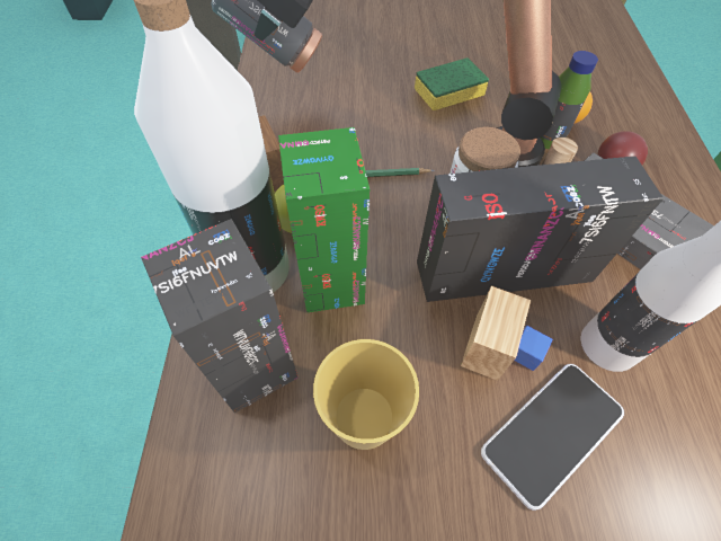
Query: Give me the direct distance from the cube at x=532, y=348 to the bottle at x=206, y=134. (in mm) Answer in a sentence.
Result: Taking depth into account, the cube at x=532, y=348 and the bottle at x=206, y=134 are 359 mm apart.
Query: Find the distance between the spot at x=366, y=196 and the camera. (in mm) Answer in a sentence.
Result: The spot at x=366, y=196 appears at a camera distance of 364 mm.
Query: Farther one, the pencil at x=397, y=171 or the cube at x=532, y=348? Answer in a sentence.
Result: Of the pencil at x=397, y=171 and the cube at x=532, y=348, the camera is farther from the pencil.
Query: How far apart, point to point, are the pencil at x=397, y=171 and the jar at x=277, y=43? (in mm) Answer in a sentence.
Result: The real-world distance between the pencil at x=397, y=171 and the jar at x=277, y=43 is approximately 230 mm.
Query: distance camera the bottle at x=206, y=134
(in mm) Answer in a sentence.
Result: In this image, the depth of the bottle at x=206, y=134 is roughly 323 mm.
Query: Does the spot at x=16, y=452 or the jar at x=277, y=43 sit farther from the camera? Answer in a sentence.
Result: Seen from the camera, of the spot at x=16, y=452 and the jar at x=277, y=43 the further one is the spot at x=16, y=452.
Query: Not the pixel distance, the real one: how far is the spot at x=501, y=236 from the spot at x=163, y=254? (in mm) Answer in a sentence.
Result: From the spot at x=501, y=236 to the spot at x=163, y=254 it is 292 mm.
